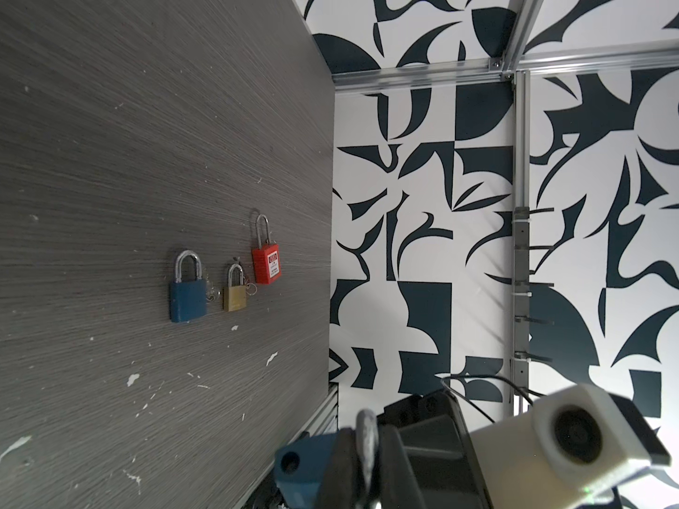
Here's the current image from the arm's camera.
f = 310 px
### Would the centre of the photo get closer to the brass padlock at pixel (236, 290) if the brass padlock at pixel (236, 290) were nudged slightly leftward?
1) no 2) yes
1)

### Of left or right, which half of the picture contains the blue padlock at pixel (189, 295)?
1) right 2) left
2)

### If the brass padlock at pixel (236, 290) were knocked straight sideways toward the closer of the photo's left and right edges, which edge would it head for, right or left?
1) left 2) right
1)

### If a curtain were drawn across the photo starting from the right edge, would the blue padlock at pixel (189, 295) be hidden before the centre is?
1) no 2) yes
1)

